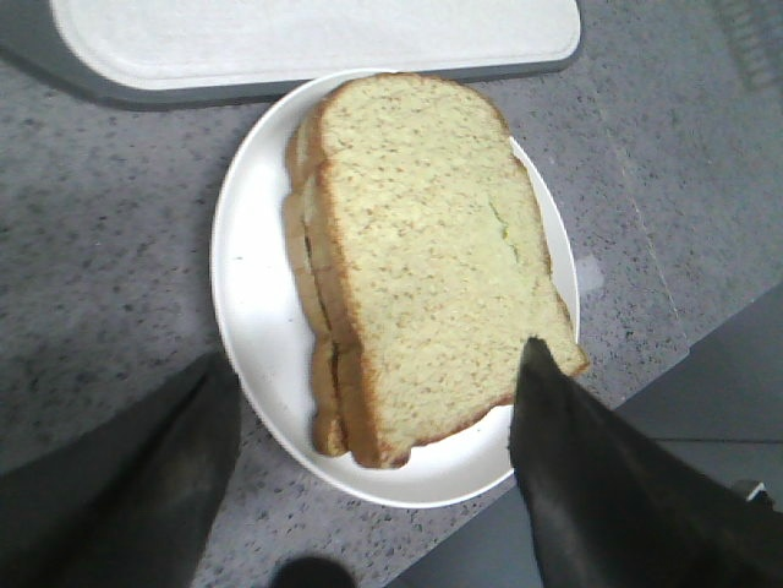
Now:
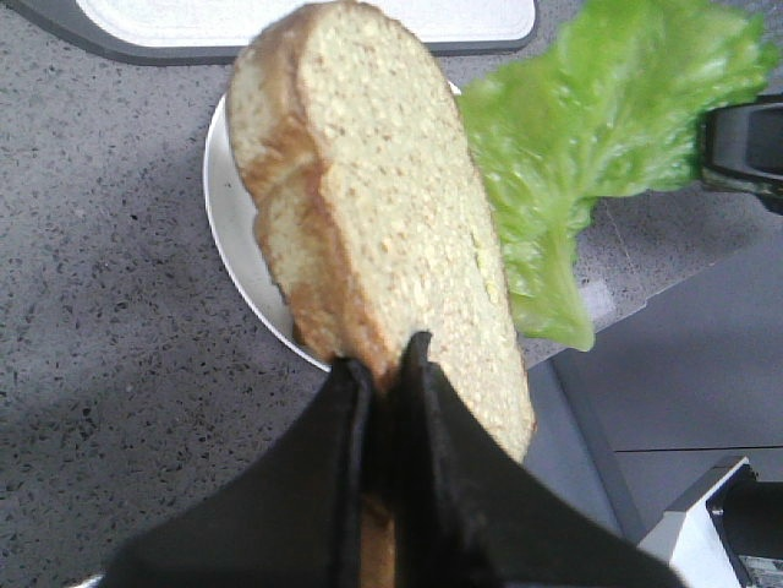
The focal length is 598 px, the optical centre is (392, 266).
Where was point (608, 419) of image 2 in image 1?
hidden
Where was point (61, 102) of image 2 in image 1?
[40, 164]
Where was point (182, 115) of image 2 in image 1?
[188, 172]
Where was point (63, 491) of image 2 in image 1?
out of view
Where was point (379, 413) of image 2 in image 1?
moved
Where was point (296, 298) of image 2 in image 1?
moved
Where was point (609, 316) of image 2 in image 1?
[653, 373]
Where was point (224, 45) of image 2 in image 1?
[240, 83]
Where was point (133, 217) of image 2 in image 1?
[133, 306]
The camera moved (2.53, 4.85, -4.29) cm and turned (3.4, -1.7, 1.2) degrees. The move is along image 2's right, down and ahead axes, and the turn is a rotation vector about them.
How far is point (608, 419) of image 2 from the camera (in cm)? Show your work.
Match in image 1: hidden, so can't triangulate
Estimated depth ≈ 138.8 cm
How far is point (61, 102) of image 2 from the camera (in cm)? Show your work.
Match in image 1: (40, 164)
Lens distortion: small
Without the rotation = (40, 164) rotated by (-3.4, 1.7, -1.2) degrees = (64, 209)
Shift in y = 209 − 102 = 107 px
Pixels from centre = 209 − 266 = -57 px
Depth = (focal length × move down − pixels from centre × move ahead) ÷ shift = (598 × 4.85 − (-57) × (-4.29)) ÷ 107 = (2900.3 − 244.53) ÷ 107 = 2655.77 ÷ 107 = 24.8 cm
